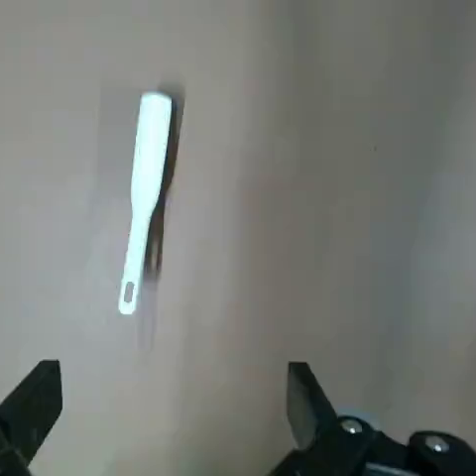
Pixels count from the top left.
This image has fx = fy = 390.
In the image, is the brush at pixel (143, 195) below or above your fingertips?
Above

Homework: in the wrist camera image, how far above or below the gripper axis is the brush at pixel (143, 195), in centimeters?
6.8 centimeters up

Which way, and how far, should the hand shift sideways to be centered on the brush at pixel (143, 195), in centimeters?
6.4 centimeters to the left

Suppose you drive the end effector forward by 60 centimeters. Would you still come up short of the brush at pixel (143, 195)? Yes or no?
No

